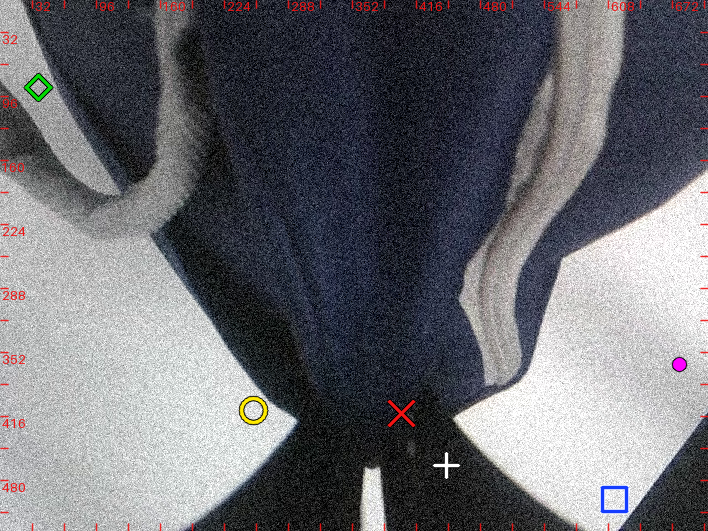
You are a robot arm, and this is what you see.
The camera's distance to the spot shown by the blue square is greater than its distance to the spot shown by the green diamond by 2 in.
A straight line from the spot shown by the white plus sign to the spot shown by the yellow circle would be 10 in long.
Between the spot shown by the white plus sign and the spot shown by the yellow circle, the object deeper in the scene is the spot shown by the yellow circle.
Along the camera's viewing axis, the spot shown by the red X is 4 in out.
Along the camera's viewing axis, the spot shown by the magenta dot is 13 in out.
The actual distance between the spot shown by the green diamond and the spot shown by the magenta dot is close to 15 in.
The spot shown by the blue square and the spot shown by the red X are 12 in apart.
